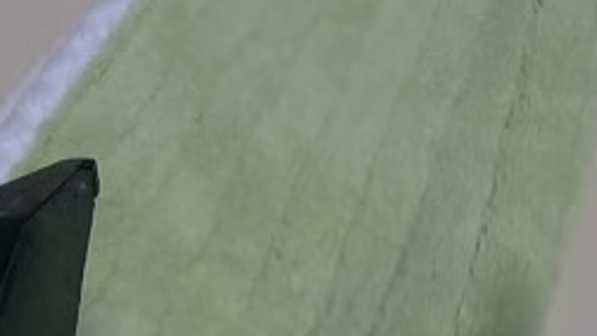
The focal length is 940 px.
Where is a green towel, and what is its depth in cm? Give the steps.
Position in the image: (336, 115)
Edges: (104, 54), (591, 142)
Apparent span = √((591 - 104)² + (142 - 54)²) = 495 px
True span ≈ 12.4 cm
Distance = focal length · true span / apparent span = 940 · 12.4 / 495 = 23.5 cm
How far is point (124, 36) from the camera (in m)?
0.251
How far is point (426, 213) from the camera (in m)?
0.205
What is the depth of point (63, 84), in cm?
24.2
